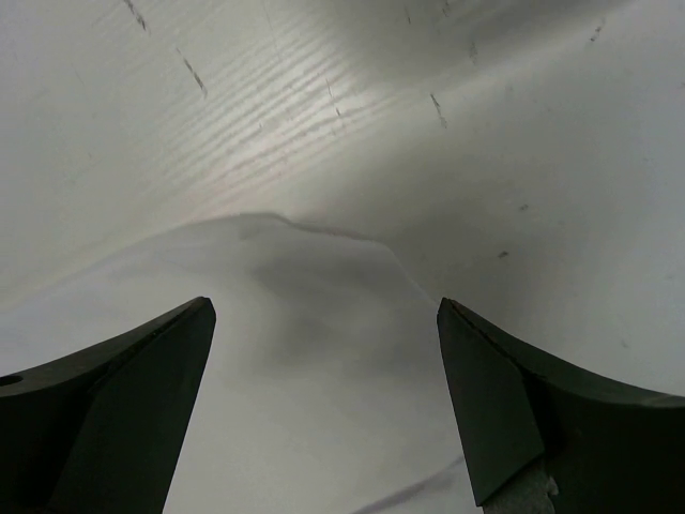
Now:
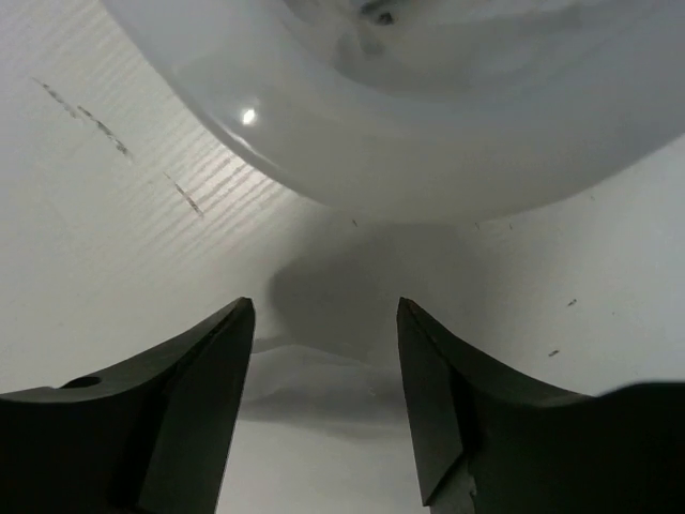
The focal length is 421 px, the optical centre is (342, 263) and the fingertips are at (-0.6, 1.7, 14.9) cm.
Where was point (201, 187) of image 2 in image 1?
[215, 66]
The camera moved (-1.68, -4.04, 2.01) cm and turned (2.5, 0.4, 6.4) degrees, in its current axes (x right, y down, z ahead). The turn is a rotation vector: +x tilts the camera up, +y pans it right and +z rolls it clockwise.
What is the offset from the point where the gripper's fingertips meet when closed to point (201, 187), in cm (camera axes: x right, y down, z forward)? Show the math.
Same point in image 1: (215, 66)
Lens distortion: small
Without the rotation = (215, 66) rotated by (-2.5, -0.4, -6.4) degrees = (194, 103)
Disparity in y = 103 - 187 = -84 px
Pixels from centre = 103 - 263 = -160 px
Depth = (focal length × move down - pixels from centre × move ahead) / disparity = (421 × (-4.04) - (-160) × 2.01) / (-84) = (-1700.84 - (-321.6)) / (-84) = -1379.24 / (-84) = 16.4 cm
Right of the camera = (x - centre x) × depth / focal length = (201 - 342) × 16.4 / 421 = -5.5 cm
Down from the camera = (y - centre y) × depth / focal length = (187 - 263) × 16.4 / 421 = -3.0 cm
Offset = (right, down, depth) - fingertips = (-5.5, -3.0, 16.4) - (-0.6, 1.7, 14.9) = (-4.9, -4.7, 1.5) cm
Between the fingers? no
